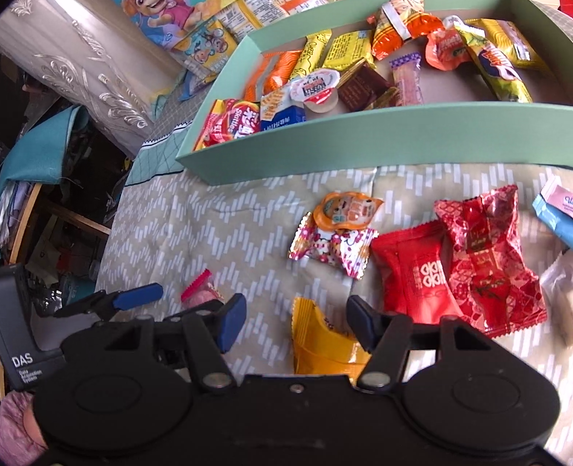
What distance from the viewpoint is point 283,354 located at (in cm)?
18.0

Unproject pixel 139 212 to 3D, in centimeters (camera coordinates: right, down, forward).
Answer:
(-23.0, -3.2, 37.9)

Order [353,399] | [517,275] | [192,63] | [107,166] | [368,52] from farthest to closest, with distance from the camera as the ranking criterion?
[107,166], [192,63], [368,52], [517,275], [353,399]

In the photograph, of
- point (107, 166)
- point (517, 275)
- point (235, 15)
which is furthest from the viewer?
point (107, 166)

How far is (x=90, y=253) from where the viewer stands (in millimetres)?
1546

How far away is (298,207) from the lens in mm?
218

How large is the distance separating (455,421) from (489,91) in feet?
0.802

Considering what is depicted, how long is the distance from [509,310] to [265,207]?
0.199 metres

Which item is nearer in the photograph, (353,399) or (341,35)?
(353,399)

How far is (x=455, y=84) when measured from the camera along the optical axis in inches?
7.01

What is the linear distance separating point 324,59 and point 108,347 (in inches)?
12.80

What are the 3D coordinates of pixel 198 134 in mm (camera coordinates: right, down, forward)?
(-96, -107, 270)

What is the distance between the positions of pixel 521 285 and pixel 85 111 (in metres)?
0.816

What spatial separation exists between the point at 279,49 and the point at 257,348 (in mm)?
382

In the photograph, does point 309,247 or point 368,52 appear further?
point 368,52

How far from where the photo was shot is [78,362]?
0.164 ft

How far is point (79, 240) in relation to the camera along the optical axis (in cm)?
174.0

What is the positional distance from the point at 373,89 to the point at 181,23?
363mm

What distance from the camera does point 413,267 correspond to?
14.3cm

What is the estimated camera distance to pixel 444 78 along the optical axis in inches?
7.31

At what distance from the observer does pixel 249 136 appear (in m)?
0.194

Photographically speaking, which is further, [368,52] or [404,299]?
[368,52]

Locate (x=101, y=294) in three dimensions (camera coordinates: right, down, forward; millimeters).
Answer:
(-189, 62, 223)
